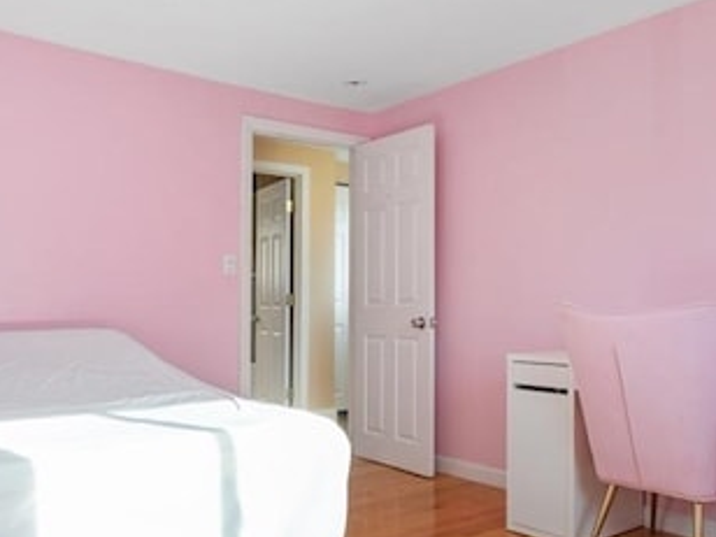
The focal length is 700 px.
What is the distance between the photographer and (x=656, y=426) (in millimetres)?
2167

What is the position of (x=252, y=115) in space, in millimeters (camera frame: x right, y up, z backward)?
(-575, 842, -4156)

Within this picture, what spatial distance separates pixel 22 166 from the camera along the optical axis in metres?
3.46

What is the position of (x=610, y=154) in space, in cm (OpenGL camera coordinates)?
(117, 51, -320)

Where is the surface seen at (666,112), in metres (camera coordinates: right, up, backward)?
(1.32, 0.66, -2.98)

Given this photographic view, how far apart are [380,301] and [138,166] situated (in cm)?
155

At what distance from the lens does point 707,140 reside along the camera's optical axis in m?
2.82

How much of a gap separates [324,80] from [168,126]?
0.87 metres

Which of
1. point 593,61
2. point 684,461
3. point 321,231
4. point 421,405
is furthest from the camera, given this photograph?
point 321,231

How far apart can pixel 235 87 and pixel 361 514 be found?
95.9 inches

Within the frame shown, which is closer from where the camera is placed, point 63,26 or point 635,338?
point 635,338

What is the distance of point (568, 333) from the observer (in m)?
2.43

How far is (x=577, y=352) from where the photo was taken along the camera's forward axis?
2.40m

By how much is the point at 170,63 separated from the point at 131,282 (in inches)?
44.8

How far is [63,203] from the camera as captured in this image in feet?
11.7

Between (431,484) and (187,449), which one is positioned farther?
(431,484)

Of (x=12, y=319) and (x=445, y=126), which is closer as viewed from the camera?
(x=12, y=319)

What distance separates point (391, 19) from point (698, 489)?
231 centimetres

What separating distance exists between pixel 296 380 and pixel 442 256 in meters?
2.21

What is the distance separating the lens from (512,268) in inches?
144

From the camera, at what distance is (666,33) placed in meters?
3.00

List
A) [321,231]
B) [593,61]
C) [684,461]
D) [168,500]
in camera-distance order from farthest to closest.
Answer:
[321,231], [593,61], [684,461], [168,500]

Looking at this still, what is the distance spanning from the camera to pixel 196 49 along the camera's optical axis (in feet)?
12.0
